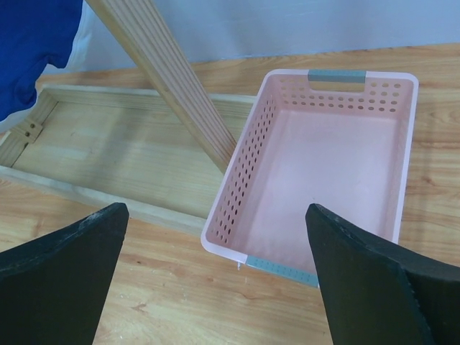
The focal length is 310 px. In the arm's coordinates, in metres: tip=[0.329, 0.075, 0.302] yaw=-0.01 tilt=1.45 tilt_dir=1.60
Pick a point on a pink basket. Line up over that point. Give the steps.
Pink basket: at (321, 154)
Where the gripper would land: (292, 309)
Error right in the picture ≈ 0.068 m
Error up in the picture ≈ 0.215 m
Picture right, in the arm's axes = (cos(yaw), sin(yaw)) = (cos(-0.01), sin(-0.01)) = (1.000, -0.010)
Picture up, in the arm's axes = (-sin(yaw), cos(yaw)) = (0.010, 1.000)
Move = error right * picture right + error up * picture up = 0.068 * (1.000, -0.010) + 0.215 * (0.010, 1.000) = (0.070, 0.214) m
Goal = tip + move = (0.329, 0.075) + (0.070, 0.214) = (0.399, 0.289) m
Distance to move = sqrt(0.070^2 + 0.214^2) = 0.225 m
Lined up already (within 0.02 m)? 0.225 >= 0.02, so no
